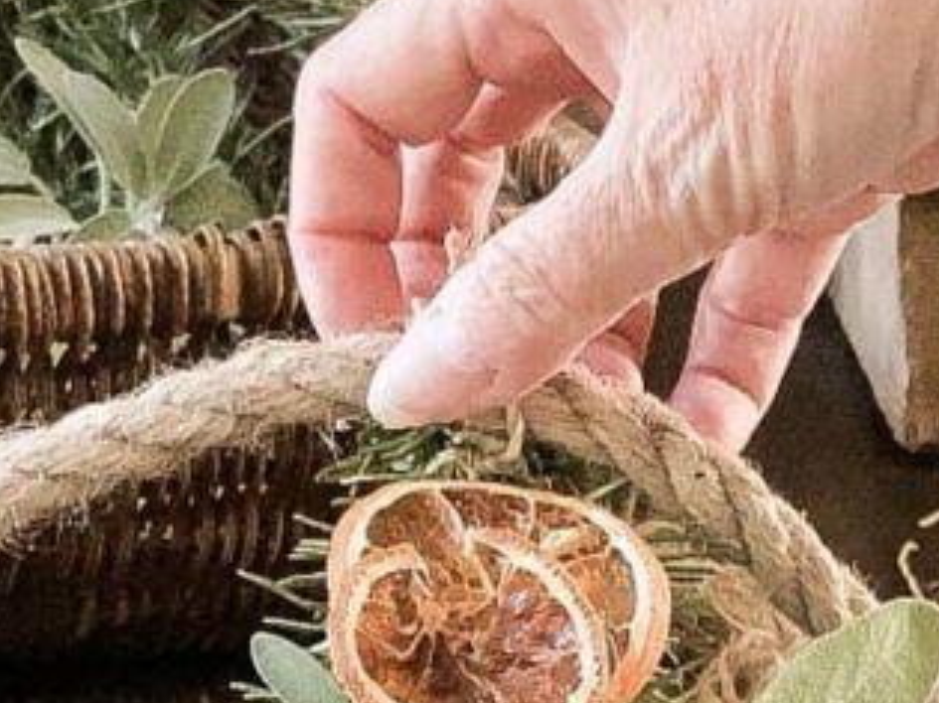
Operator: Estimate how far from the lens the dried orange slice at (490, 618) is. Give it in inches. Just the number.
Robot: 30.1
